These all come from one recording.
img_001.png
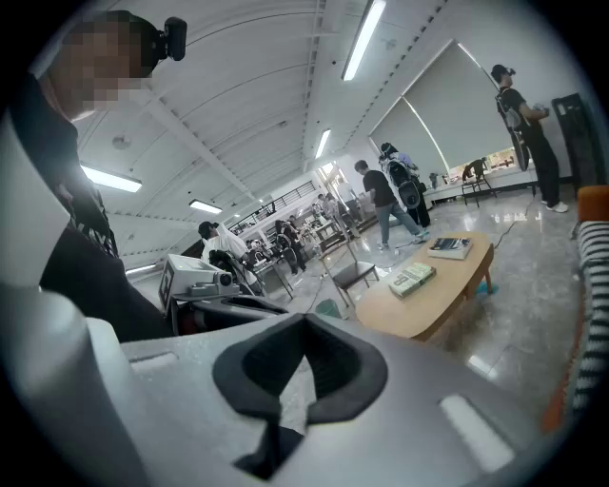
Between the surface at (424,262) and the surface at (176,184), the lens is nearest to the surface at (424,262).
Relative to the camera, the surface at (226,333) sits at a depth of 6 cm.
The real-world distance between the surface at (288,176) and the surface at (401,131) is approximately 351 cm.
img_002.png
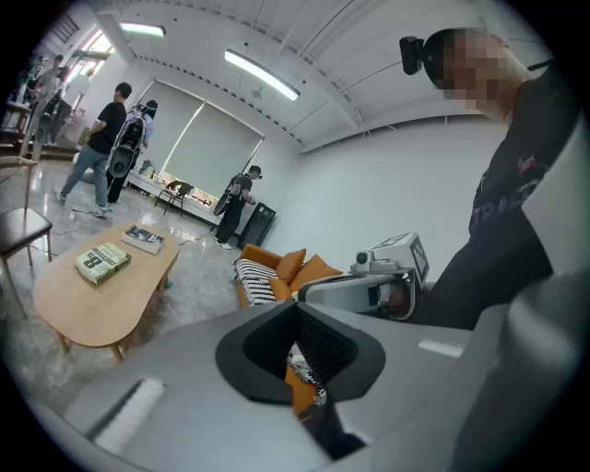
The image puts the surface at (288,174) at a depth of 345 cm.
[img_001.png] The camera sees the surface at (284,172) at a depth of 424 cm.
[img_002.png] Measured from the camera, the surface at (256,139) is 300 cm away.
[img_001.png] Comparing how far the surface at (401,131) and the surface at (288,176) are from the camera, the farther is the surface at (288,176).
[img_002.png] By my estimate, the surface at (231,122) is 264 cm from the camera.
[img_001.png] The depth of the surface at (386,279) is 90 cm.
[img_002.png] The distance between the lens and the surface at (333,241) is 166 cm.
